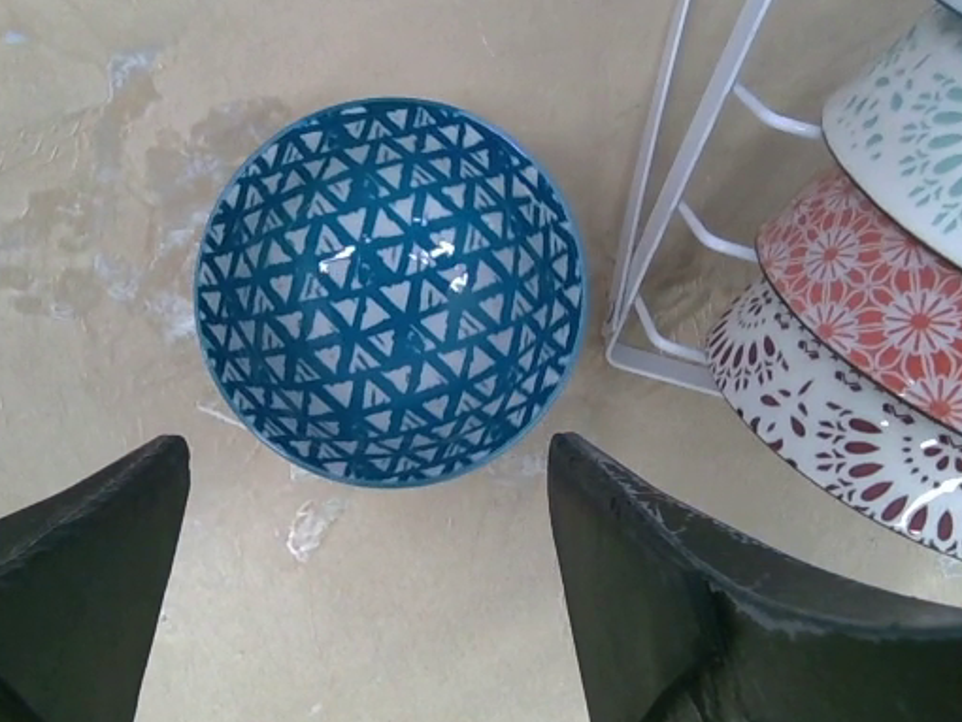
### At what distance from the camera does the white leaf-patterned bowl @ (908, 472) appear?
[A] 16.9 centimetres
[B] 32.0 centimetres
A

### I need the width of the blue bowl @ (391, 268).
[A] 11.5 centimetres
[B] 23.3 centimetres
A

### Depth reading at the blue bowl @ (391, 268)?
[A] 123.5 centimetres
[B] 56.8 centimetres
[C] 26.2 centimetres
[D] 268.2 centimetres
C

